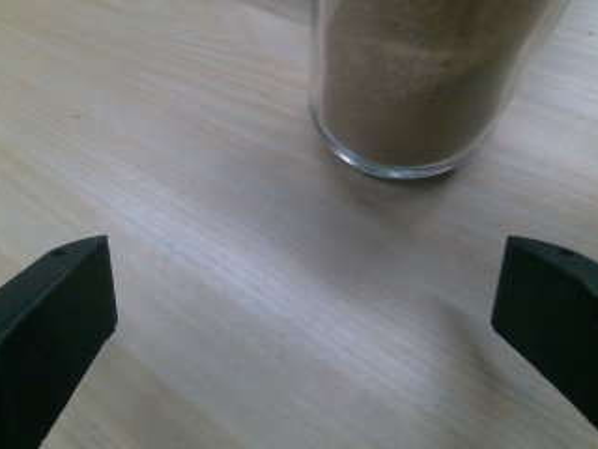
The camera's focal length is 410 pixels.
1. Estimate the distance that separates pixel column 378, row 264 and pixel column 70, row 163.
[A] 102mm
[B] 22mm
[C] 47mm
[A] 102mm
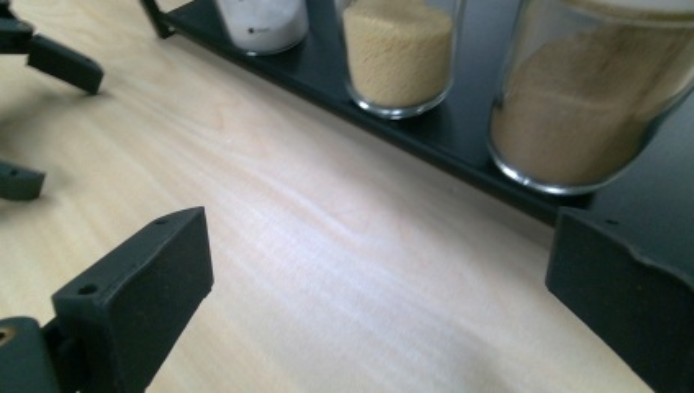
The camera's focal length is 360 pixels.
2. Estimate the distance that separates pixel column 316, row 20 and pixel column 174, row 35.
[A] 109mm
[B] 39mm
[C] 65mm
[A] 109mm
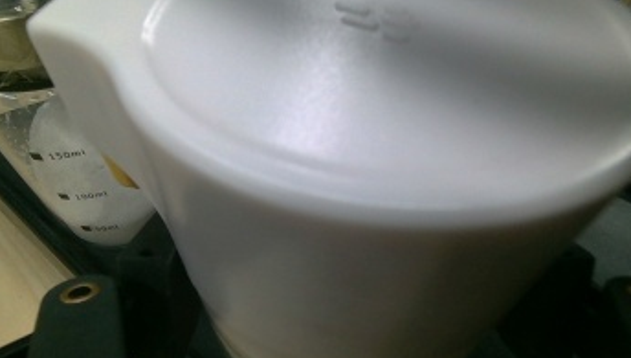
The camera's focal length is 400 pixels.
3. Estimate the distance that separates pixel column 92, row 230 and pixel column 149, row 302.
[A] 120mm
[B] 72mm
[B] 72mm
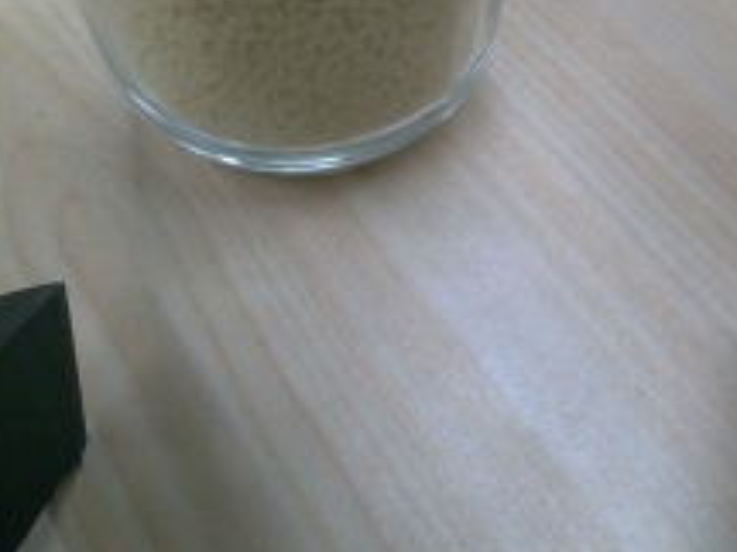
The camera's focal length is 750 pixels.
4. Estimate the distance that separates pixel column 138, row 399 and pixel column 687, row 111.
[A] 91mm
[B] 251mm
[C] 151mm
[A] 91mm
